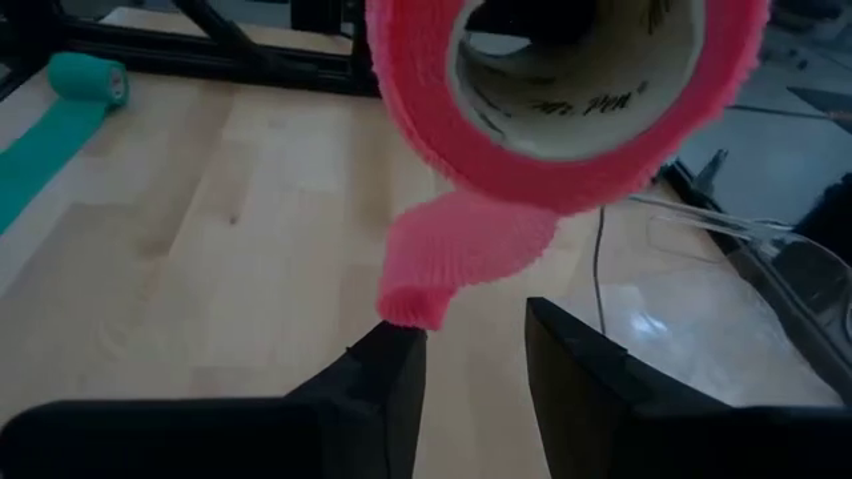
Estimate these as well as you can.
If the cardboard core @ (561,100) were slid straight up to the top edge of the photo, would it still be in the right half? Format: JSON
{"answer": "yes"}
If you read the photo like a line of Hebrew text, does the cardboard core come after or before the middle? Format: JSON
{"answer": "before"}
